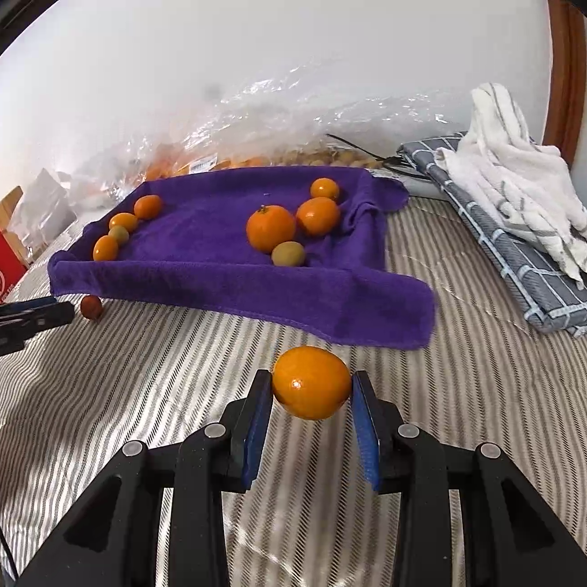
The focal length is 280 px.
Carrying the white towel near [527, 180] to the purple towel near [215, 266] means a horizontal move to the left in the frame.
The vertical direction in the picture that takes the orange fruit near [312, 382] to the purple towel near [215, 266] is up.
Compared with the white towel near [527, 180], the orange fruit near [312, 382] sits to the left in the photo.
Judged by distance to the camera, the folded grey checked cloth near [545, 279] versus the orange fruit near [312, 382] is farther.
compared to the folded grey checked cloth near [545, 279], the orange fruit near [312, 382] is more to the left in this shot.
Horizontal move in the image needed to bring the orange fruit near [312, 382] to the striped bedcover near [486, 406]: right.
the depth move for the orange fruit near [312, 382] to reach the purple towel near [215, 266], relative to the camera, is farther
the on-screen vertical direction for getting the striped bedcover near [486, 406] to the white towel near [527, 180] is up
